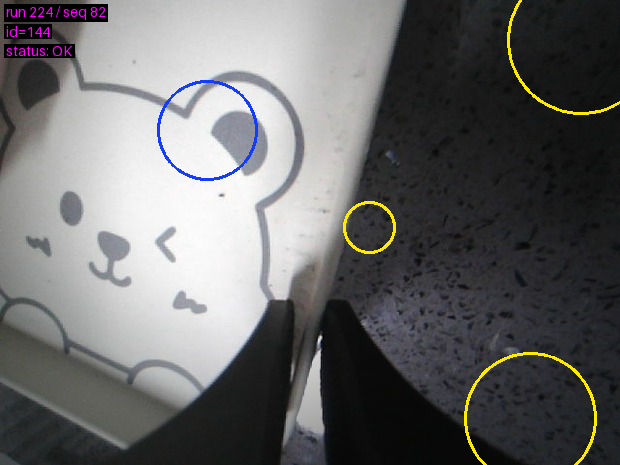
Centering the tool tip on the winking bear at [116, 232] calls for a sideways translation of 64 millimetres left.
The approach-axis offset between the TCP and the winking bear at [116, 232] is 46 millimetres.
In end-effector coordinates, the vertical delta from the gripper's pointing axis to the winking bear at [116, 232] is 9 millimetres up.
